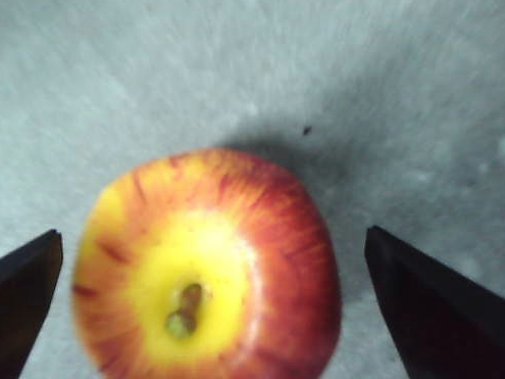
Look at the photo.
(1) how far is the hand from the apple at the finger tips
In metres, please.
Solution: 0.023
